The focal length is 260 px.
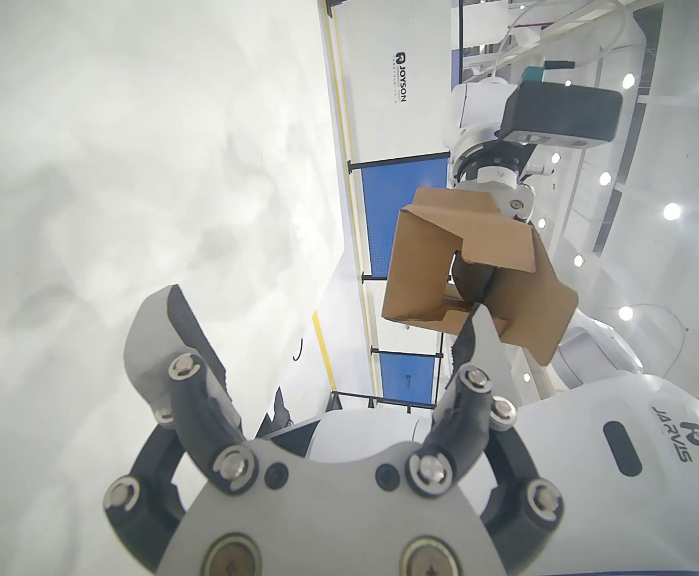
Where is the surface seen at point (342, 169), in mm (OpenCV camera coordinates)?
(87, -1326, 2796)

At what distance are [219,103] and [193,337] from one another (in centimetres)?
26.7

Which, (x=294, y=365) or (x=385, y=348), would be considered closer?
(x=294, y=365)

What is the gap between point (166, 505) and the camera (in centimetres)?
6.5

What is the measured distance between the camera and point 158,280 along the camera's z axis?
200mm

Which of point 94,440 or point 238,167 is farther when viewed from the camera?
point 238,167

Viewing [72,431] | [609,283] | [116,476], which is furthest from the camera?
[609,283]

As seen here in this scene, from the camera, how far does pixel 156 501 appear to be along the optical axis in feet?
0.209

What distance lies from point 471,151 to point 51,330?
365 mm

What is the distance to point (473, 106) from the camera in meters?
0.282

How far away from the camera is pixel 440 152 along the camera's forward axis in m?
2.606

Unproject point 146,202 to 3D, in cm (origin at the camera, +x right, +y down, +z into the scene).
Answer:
(-13.8, -6.7, 18.7)

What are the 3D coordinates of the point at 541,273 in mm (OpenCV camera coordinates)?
(108, -10, 131)

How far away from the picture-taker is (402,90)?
7.877 ft

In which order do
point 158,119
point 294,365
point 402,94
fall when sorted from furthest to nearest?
point 402,94
point 294,365
point 158,119

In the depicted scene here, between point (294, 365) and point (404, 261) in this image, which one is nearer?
point (404, 261)

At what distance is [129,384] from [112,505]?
0.152 metres

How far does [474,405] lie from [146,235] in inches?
8.86

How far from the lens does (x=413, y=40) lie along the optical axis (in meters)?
2.165

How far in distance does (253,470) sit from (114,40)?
25.8 cm

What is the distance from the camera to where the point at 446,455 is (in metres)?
0.062

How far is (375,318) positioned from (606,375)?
3465 millimetres

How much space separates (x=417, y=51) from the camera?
2196 millimetres
